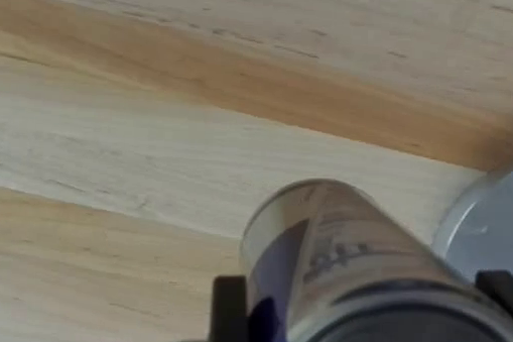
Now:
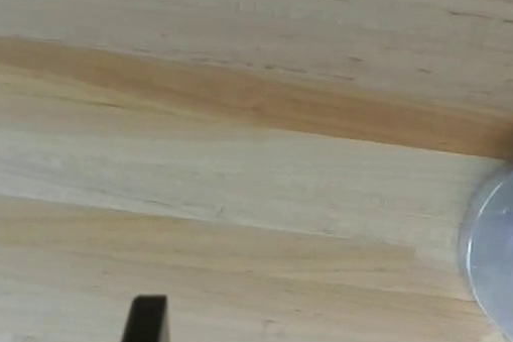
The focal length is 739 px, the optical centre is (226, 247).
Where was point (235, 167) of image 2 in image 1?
[166, 150]
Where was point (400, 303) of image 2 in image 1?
hidden
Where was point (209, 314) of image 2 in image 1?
[119, 335]
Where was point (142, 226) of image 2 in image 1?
[45, 214]
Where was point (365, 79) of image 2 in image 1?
[329, 57]
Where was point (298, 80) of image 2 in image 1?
[250, 50]
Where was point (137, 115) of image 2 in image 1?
[51, 73]
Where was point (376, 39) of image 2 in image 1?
[345, 11]
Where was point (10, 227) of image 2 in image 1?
out of view
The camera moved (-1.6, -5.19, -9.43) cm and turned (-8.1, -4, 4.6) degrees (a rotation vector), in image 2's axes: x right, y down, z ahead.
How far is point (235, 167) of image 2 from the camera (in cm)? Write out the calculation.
In image 1: (166, 150)
Lens distortion: small
Without the rotation = (166, 150) rotated by (8.1, 4, -4.6) degrees = (205, 45)
Shift in y = 45 - 167 = -122 px
Pixels from centre = 45 - 247 = -202 px
Depth = (focal length * move down - pixels from centre * move ahead) / shift = (739 * (-5.19) - (-202) * (-9.43)) / (-122) = (-3835.41 - 1904.86) / (-122) = -5740.27 / (-122) = 47.1 cm
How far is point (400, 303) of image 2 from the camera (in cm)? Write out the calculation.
In image 1: hidden, so can't triangulate
Depth by eye ≈ 50.5 cm
